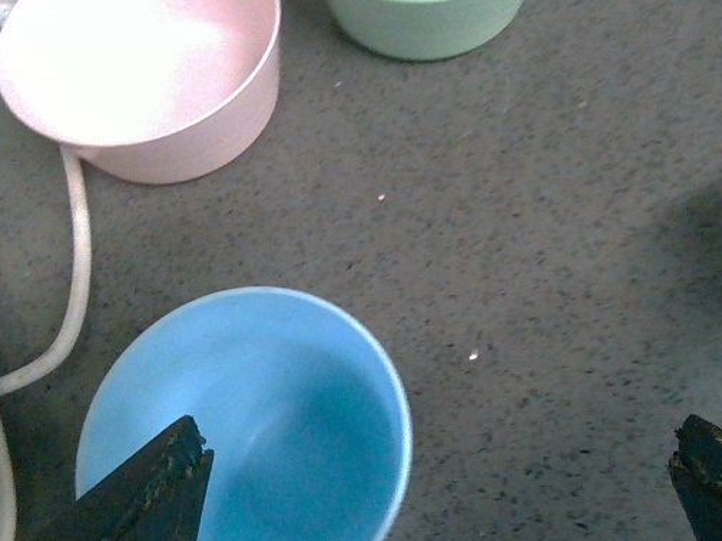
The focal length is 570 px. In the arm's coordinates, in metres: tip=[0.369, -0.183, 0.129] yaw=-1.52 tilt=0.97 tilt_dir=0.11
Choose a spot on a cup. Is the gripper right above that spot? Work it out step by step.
Cup: at (290, 390)
Spot straight below the gripper: (420, 501)
Error right in the picture ≈ -0.046 m
Error up in the picture ≈ 0.035 m
Picture right, in the arm's axes = (cos(yaw), sin(yaw)) = (cos(-1.52), sin(-1.52)) = (0.051, -0.999)
Picture up, in the arm's axes = (-sin(yaw), cos(yaw)) = (0.999, 0.051)
Move = error right × picture right + error up × picture up = -0.046 × (0.051, -0.999) + 0.035 × (0.999, 0.051) = (0.033, 0.048) m
Goal = tip + move = (0.369, -0.183) + (0.033, 0.048) = (0.402, -0.135) m
Length of the move = √(0.033² + 0.048²) = 0.058 m
Lined up (within 0.02 m)? 0.058 ≥ 0.02, so no
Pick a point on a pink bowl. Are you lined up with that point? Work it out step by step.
Pink bowl: at (138, 59)
Spot straight below the gripper: (420, 501)
Error right in the picture ≈ -0.138 m
Error up in the picture ≈ 0.207 m
Picture right, in the arm's axes = (cos(yaw), sin(yaw)) = (cos(-1.52), sin(-1.52)) = (0.051, -0.999)
Picture up, in the arm's axes = (-sin(yaw), cos(yaw)) = (0.999, 0.051)
Move = error right × picture right + error up × picture up = -0.138 × (0.051, -0.999) + 0.207 × (0.999, 0.051) = (0.200, 0.148) m
Goal = tip + move = (0.369, -0.183) + (0.200, 0.148) = (0.569, -0.035) m
Length of the move = √(0.200² + 0.148²) = 0.249 m
Lined up (within 0.02 m)? 0.249 ≥ 0.02, so no
